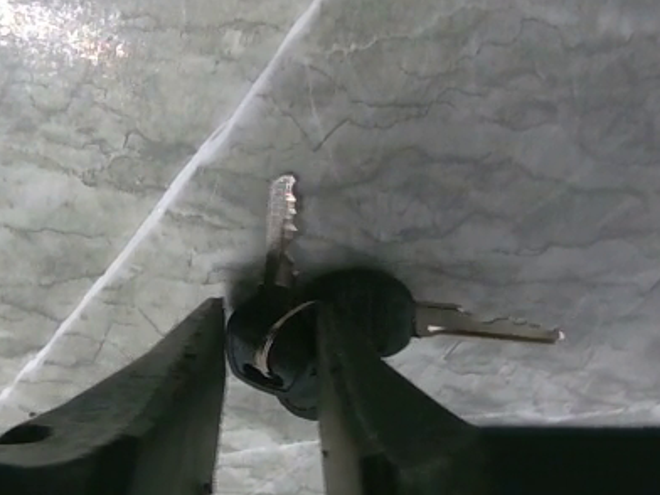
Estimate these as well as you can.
Operator: From the viewpoint of this shot, is the spot at pixel (499, 41) under 25 cm away?
Robot: Yes.
Operator: Can you tell how far the spot at pixel (303, 310) is from the camera?
Robot: 14.3 cm.
Operator: depth from camera for the spot at pixel (298, 212)
Robot: 14.1 cm.
Operator: Estimate the camera's range to the spot at pixel (406, 98).
Robot: 12.7 cm.
Operator: Find the depth of the spot at pixel (101, 59).
Robot: 12.1 cm.
Operator: Straight-line distance, the spot at pixel (101, 59) to the spot at pixel (406, 98)?
Robot: 5.8 cm.
Operator: What's the camera's distance to the spot at pixel (303, 445)?
Robot: 18.4 cm.
Operator: Estimate how far from the lens the spot at pixel (539, 155) is.
Robot: 13.5 cm.
